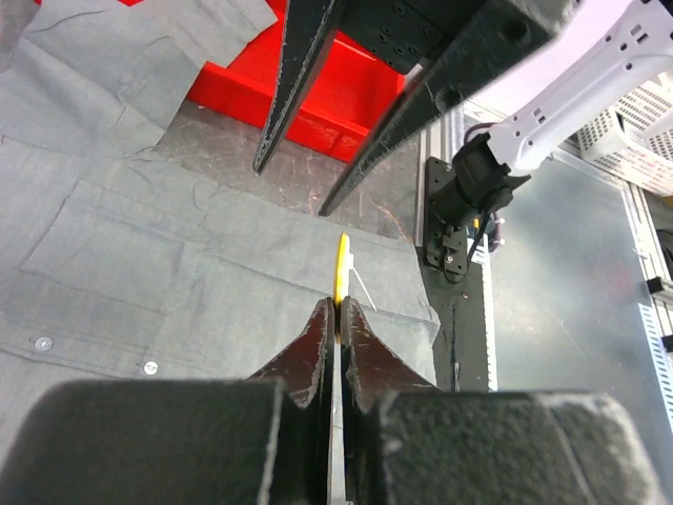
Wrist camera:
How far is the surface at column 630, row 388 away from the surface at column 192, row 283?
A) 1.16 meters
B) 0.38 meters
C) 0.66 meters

C

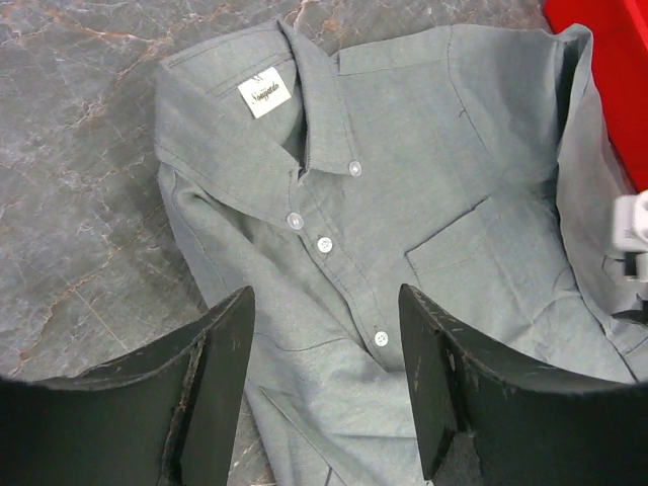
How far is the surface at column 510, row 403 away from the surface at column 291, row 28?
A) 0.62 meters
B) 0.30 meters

B

